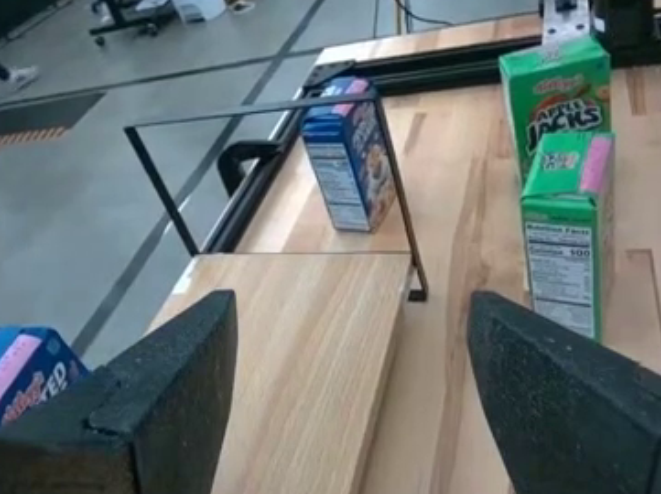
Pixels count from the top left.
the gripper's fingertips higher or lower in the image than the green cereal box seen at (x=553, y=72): Lower.
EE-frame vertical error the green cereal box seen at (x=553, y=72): Up 0.003 m.
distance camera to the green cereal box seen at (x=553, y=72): 0.441 m.
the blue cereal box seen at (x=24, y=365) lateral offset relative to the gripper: Left 0.143 m.
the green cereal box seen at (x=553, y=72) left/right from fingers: Right 0.178 m.
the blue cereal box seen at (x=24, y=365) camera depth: 0.284 m.
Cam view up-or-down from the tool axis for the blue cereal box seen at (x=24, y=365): Down.
